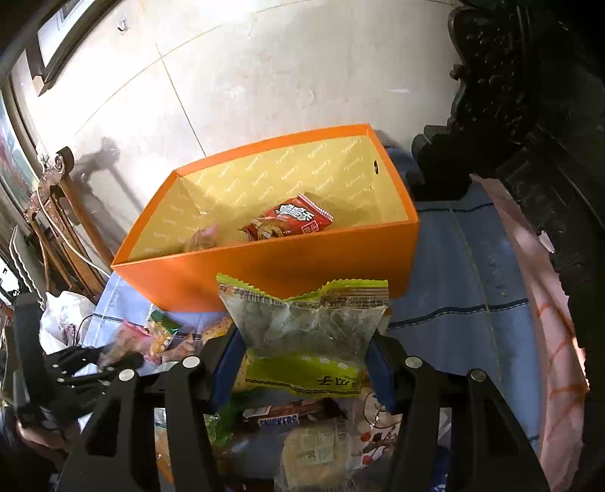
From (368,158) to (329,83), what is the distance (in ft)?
0.437

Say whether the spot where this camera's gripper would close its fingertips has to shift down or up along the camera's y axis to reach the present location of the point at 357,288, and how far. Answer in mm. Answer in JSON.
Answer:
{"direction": "up", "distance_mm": 22}

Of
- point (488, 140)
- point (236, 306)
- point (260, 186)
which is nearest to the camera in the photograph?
point (236, 306)

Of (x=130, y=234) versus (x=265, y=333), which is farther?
(x=130, y=234)

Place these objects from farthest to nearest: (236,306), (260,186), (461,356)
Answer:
(260,186)
(461,356)
(236,306)

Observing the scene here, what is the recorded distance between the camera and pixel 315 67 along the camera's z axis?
26.3cm

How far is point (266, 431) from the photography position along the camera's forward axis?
16.1cm

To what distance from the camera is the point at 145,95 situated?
0.288 metres

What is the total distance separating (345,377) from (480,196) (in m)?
0.368

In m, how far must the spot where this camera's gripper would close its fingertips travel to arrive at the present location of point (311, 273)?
0.070

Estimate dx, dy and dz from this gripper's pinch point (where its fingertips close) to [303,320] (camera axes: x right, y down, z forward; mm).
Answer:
(-2, -9, -35)

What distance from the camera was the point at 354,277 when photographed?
200 millimetres

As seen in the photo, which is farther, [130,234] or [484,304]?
[130,234]

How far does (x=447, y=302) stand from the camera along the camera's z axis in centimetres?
22.0

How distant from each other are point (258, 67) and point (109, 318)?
50.1cm

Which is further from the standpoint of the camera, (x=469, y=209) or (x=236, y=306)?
(x=469, y=209)

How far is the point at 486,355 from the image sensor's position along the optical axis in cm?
16.9

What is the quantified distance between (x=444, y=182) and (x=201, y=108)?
42.2cm

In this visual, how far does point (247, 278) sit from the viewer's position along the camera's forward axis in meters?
0.203

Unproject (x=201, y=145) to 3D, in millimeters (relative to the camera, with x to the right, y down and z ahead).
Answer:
(-200, -211, 383)

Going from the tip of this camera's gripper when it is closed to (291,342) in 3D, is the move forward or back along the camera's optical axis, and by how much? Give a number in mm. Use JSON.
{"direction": "back", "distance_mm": 30}

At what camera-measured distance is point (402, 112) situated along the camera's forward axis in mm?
299

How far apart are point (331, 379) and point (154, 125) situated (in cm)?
51.1

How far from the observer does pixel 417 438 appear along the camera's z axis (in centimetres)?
4.1

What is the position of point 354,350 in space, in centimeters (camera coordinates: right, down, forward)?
(2.2, 4.3, 9.8)

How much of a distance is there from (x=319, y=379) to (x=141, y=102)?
1.731 ft

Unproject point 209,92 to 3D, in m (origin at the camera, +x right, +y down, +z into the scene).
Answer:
(-0.161, -0.274, 0.299)
